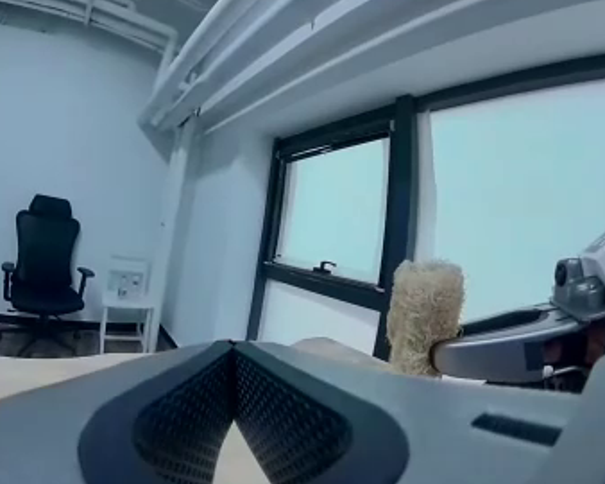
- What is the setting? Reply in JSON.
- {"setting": "indoor room with pale walls, dark-framed windows and overhead pipes"}
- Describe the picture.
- A tilted view from a gripper shows its dark textured jaws in front, another gripper holding a rough straw-coloured object on the right, and a pale room with windows, pipes and chairs behind.
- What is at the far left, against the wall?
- It is a black office chair with a headrest and armrests.
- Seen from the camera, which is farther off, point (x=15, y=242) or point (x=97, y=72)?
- Point (x=97, y=72).
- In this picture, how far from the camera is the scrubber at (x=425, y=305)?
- 0.20 m.
